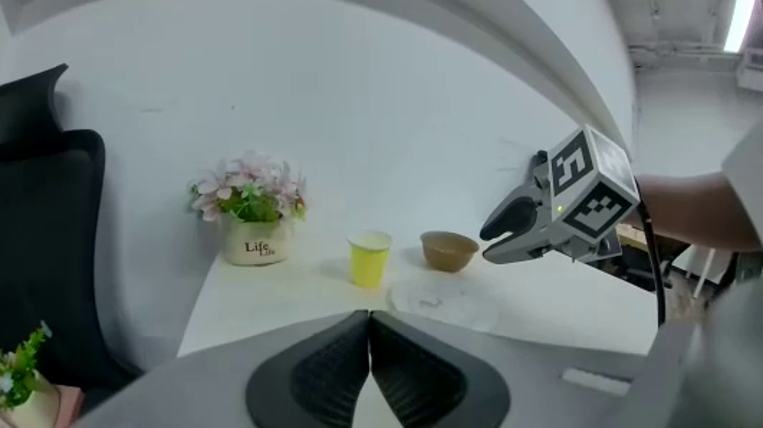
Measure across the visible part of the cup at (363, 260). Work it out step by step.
True span ≈ 5.9 cm
Edges: (349, 260), (388, 260)
Span in the image = 388 − 349 = 39 px
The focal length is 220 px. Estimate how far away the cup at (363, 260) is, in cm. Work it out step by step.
Depth = focal length × true span ÷ span in the image = 220 × 5.9 ÷ 39 = 33.3 cm
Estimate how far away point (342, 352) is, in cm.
8.0
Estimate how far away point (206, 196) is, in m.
0.30
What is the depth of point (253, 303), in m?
0.26
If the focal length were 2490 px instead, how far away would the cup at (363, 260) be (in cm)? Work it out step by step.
Depth = focal length × true span ÷ span in the image = 2490 × 5.9 ÷ 39 = 376.7 cm
